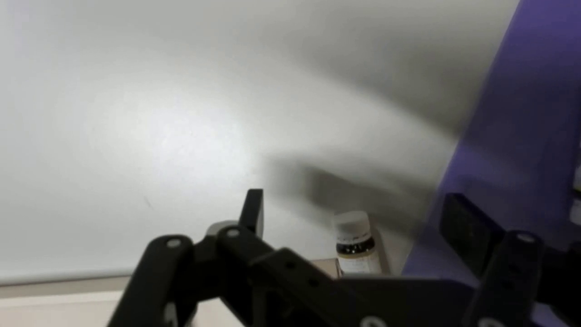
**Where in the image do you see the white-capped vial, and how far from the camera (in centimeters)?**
(x=357, y=242), 19.3cm

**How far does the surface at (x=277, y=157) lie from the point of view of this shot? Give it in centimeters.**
20.9cm.

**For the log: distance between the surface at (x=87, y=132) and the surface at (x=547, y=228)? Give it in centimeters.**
29.2cm.

